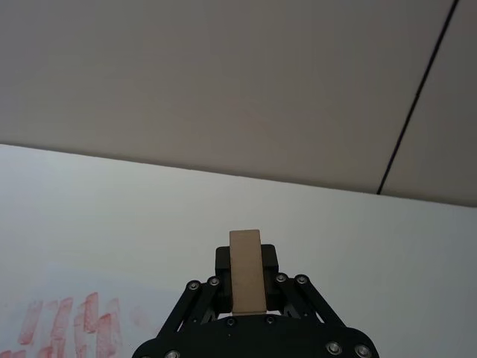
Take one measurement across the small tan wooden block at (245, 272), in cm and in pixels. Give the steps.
Real span ≈ 1.7 cm
Endpoints: (231, 273), (263, 271)
Span in the image = √((263 - 231)² + (273 - 271)²) = 32 px
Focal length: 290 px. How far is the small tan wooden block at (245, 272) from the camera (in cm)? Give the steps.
Depth = focal length · real span / span in the image = 290 · 1.7 / 32 = 15.4 cm
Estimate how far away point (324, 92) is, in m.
0.334
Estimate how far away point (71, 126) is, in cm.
45.7
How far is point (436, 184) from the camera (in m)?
0.382
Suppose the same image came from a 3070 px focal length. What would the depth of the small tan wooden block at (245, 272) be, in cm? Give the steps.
Depth = focal length · real span / span in the image = 3070 · 1.7 / 32 = 163.1 cm
